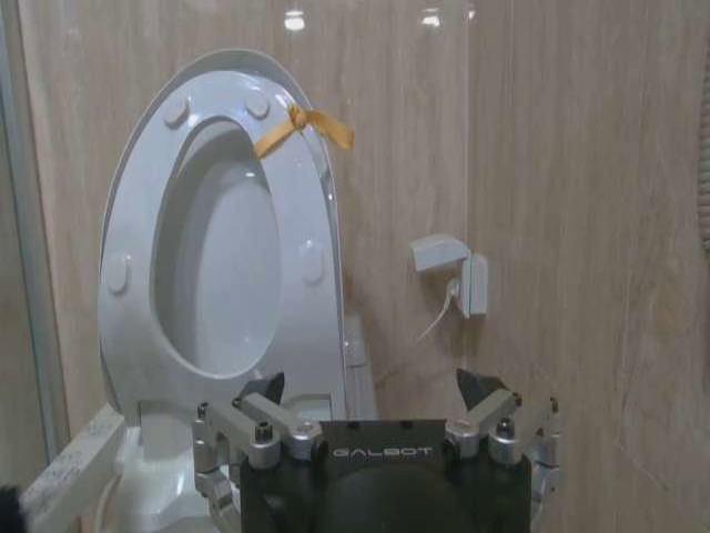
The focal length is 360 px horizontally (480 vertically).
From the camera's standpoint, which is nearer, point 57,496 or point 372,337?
point 57,496

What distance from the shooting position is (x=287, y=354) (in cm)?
53.8

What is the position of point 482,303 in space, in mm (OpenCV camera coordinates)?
(275, 53, 764)

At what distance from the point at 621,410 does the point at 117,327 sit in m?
0.669

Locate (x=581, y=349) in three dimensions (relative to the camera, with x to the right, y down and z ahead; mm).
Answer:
(286, 74, 442)

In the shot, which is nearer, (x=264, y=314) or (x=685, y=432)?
(x=685, y=432)

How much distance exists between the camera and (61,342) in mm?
935

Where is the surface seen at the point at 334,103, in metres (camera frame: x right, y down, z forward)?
(-0.047, -0.300, 0.861)

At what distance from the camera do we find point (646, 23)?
33.9cm

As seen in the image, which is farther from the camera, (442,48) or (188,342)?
(442,48)

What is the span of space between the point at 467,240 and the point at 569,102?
443mm

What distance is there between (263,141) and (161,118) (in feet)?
0.556

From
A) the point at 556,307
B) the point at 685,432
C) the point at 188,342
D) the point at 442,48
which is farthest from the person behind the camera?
the point at 442,48

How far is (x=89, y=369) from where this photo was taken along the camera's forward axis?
0.935 meters

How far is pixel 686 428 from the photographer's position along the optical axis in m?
0.300

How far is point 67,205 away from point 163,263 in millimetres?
556

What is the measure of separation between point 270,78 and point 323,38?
1.088 feet

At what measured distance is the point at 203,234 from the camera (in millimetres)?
613

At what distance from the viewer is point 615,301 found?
0.383m

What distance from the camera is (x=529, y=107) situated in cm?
56.4

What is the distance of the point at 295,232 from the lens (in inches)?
20.80

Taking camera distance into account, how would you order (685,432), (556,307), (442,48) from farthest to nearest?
(442,48) > (556,307) > (685,432)

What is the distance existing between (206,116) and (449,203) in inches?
22.59
